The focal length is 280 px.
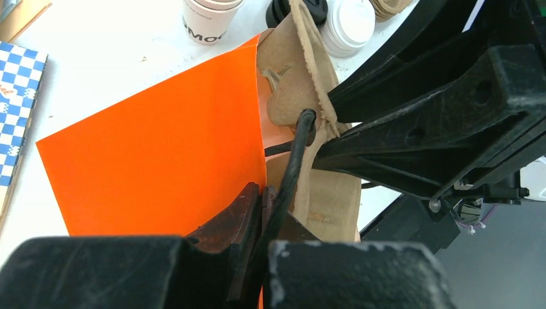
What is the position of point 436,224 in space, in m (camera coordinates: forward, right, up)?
(0.548, 0.327, -0.132)

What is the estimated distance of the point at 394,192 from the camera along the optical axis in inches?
20.69

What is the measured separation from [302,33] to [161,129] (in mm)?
109

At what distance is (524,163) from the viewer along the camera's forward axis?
0.119 meters

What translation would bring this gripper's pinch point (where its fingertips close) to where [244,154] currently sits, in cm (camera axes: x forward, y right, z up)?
(0.3, -0.9, 1.9)

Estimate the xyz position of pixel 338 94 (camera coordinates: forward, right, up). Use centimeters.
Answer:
(16.7, 4.0, 3.8)

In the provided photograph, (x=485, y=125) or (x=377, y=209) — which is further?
(x=377, y=209)

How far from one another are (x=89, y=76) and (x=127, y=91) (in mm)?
49

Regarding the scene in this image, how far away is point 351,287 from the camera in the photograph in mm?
30

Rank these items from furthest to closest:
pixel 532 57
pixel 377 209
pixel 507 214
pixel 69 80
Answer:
1. pixel 507 214
2. pixel 377 209
3. pixel 69 80
4. pixel 532 57

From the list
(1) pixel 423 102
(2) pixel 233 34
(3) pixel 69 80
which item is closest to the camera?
(1) pixel 423 102

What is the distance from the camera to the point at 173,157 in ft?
0.595

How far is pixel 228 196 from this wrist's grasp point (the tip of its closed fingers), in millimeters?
23

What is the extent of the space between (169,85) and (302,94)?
0.088 m

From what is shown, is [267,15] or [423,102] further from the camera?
[267,15]

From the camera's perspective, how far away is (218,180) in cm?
16.3

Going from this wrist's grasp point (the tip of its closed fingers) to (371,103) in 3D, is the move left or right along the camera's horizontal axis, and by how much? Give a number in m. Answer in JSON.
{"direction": "right", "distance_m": 0.066}

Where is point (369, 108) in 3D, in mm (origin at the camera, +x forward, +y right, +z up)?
(172, 61, 31)

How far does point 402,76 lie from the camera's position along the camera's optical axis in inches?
5.74

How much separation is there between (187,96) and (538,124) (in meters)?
0.165

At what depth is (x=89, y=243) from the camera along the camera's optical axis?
3.4 centimetres

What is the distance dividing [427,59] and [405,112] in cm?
3.3

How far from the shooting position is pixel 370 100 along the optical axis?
16.6cm

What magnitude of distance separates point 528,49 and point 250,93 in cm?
11.2

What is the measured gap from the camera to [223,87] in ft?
0.525

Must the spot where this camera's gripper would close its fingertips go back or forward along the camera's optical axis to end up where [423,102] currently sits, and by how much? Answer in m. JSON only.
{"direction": "back", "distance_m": 0.033}

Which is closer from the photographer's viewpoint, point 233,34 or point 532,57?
point 532,57
